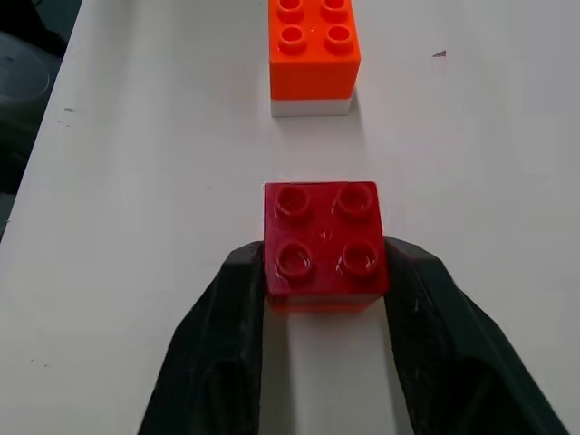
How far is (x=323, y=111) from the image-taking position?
140 millimetres

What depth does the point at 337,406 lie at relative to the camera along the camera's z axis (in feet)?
0.320

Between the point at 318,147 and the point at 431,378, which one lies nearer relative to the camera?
the point at 431,378

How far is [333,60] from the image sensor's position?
11.7cm

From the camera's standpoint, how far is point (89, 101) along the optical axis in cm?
14.6

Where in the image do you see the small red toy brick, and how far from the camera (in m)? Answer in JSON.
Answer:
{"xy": [323, 237], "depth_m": 0.088}

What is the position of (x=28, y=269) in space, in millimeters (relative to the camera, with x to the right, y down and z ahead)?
(-85, 17, 118)

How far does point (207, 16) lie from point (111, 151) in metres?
0.081

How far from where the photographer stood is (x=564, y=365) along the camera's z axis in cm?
10.5

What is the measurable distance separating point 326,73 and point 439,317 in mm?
89

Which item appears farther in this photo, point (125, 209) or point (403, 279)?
point (125, 209)

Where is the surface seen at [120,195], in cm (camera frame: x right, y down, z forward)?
(-6.0, -0.8, 12.9)

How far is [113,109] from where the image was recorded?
0.475 ft

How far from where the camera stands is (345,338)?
0.342ft

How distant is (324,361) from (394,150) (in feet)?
0.265

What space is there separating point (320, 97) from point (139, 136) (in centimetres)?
7.2

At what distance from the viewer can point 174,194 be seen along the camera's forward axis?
12.9 cm
